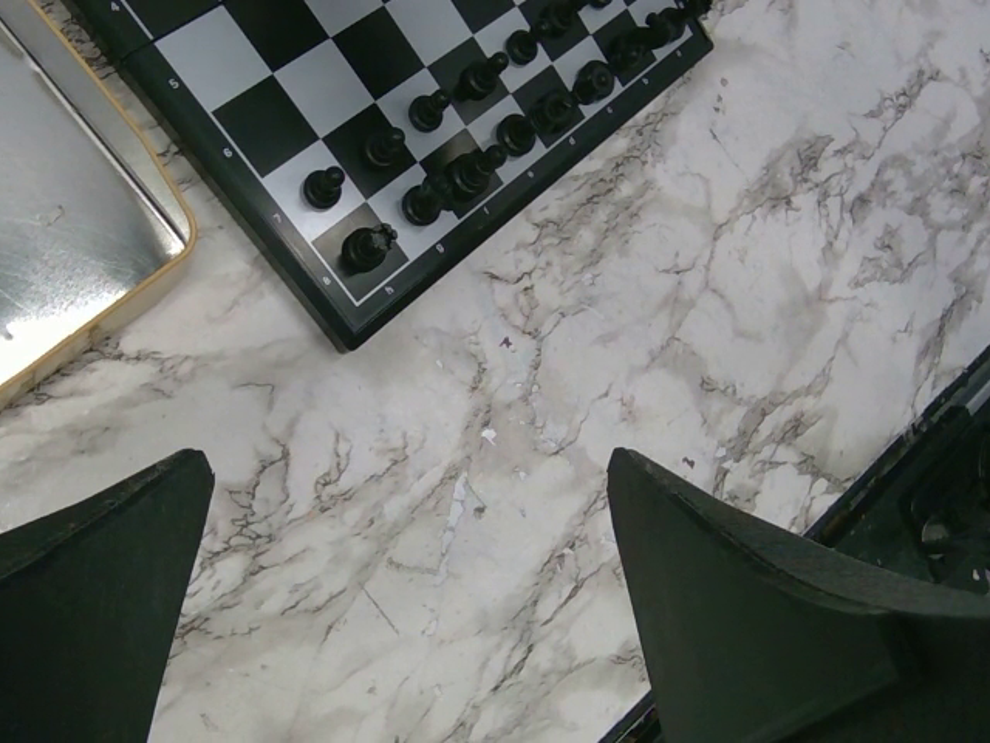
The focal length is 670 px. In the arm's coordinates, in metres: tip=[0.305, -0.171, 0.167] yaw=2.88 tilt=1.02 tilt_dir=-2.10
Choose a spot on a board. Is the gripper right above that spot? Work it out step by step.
Board: pixel (271, 81)
Going straight down, the gripper lands at: (276, 452)
Offset right in the image ≈ -0.011 m
Offset up in the image ≈ 0.152 m
Image right, in the arm's axes = (cos(yaw), sin(yaw)) = (cos(2.88), sin(2.88)) = (-0.966, 0.259)
Image up, in the arm's axes = (-sin(yaw), cos(yaw)) = (-0.259, -0.966)
Move = offset right · image right + offset up · image up = -0.011 · (-0.966, 0.259) + 0.152 · (-0.259, -0.966) = (-0.029, -0.150) m
New position = tip + move = (0.305, -0.171) + (-0.029, -0.150) = (0.276, -0.321) m
Distance to move = √((-0.029)² + (-0.150)²) = 0.153 m
Lined up (within 0.02 m)? 0.153 ≥ 0.02, so no
